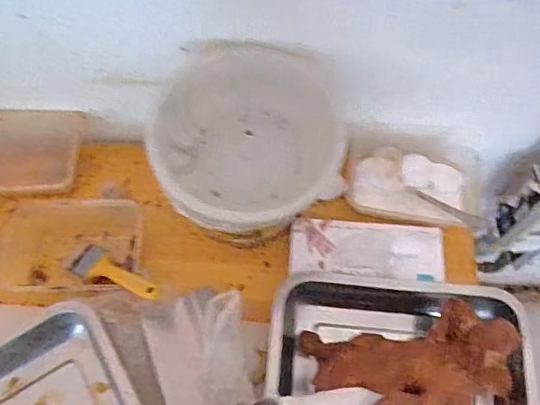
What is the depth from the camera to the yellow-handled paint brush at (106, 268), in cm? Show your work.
Opposite edges: (71, 262), (158, 291)
True size across the line of sight ≈ 10.9 cm
Apparent size = √((158 − 71)² + (291 − 262)²) = 92 px
Focal length ≈ 500 px
Depth = focal length × true size ÷ apparent size = 500 × 10.9 ÷ 92 = 59.2 cm
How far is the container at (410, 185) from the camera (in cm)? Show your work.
Opposite edges: (346, 198), (480, 217)
True size across the line of sight ≈ 17.8 cm
Apparent size = √((480 − 346)² + (217 − 198)²) = 135 px
Depth = focal length × true size ÷ apparent size = 500 × 17.8 ÷ 135 = 65.9 cm
